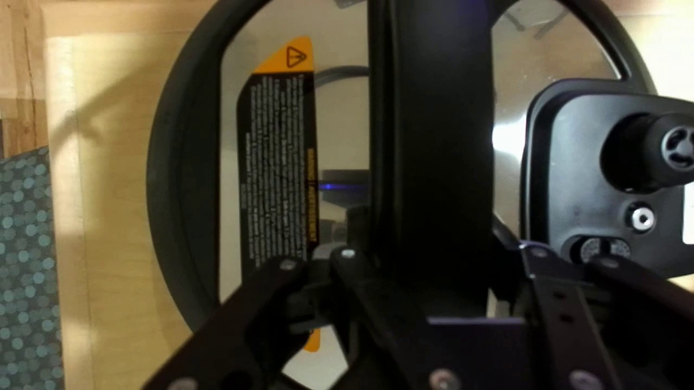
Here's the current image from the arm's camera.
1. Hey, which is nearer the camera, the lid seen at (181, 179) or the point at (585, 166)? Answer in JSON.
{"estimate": "point at (585, 166)"}
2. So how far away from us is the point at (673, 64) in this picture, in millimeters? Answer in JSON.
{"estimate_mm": 232}
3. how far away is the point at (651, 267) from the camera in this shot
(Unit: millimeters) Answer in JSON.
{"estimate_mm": 173}
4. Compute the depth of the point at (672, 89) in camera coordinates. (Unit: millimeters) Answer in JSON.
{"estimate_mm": 232}
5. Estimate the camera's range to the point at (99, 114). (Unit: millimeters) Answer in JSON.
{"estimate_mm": 219}
